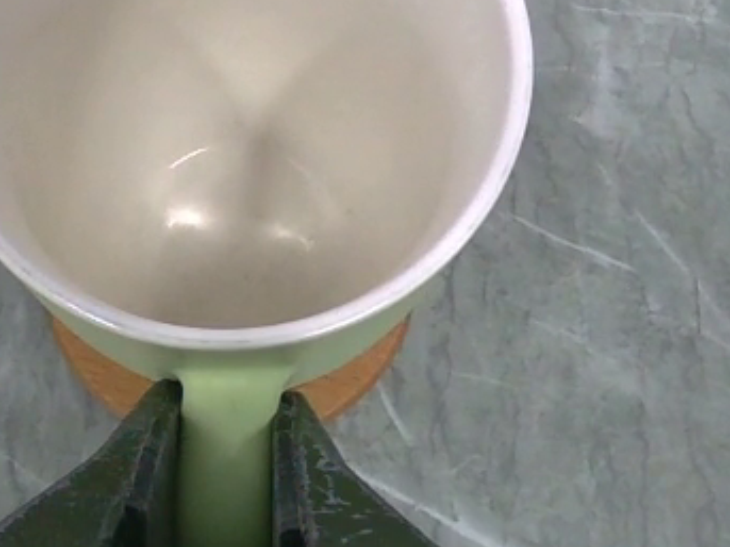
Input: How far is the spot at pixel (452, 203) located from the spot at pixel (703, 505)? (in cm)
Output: 12.7 centimetres
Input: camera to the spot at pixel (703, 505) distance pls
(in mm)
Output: 221 millimetres
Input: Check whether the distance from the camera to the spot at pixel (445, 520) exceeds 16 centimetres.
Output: yes
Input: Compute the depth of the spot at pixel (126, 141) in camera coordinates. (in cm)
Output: 17.0 centimetres
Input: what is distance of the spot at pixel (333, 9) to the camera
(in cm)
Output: 15.8 centimetres
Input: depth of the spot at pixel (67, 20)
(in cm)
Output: 14.4 centimetres
